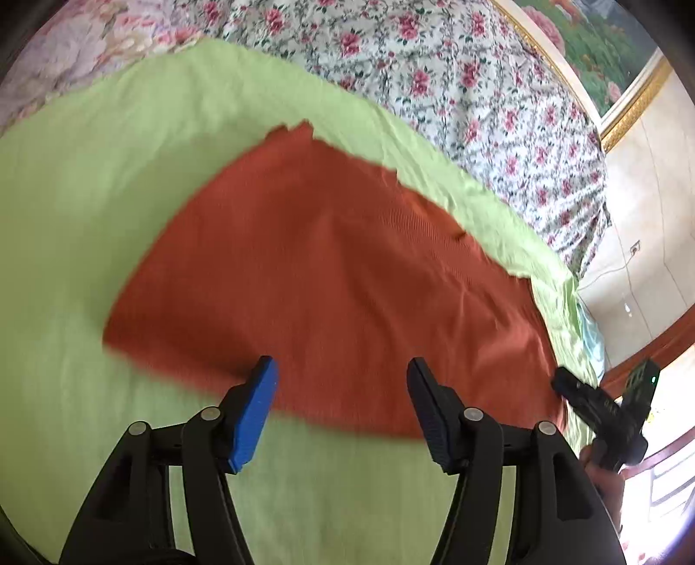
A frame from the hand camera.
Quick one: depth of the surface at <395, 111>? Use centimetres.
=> Looks like 43.3 cm.
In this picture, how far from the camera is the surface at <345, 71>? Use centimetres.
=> Roughly 37.5 cm.
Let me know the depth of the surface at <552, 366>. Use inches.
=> About 12.4 in.
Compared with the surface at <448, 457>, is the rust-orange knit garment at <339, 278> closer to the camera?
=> No
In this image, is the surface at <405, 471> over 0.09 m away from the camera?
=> Yes
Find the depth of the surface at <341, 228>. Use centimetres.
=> I'd estimate 22.5 cm.
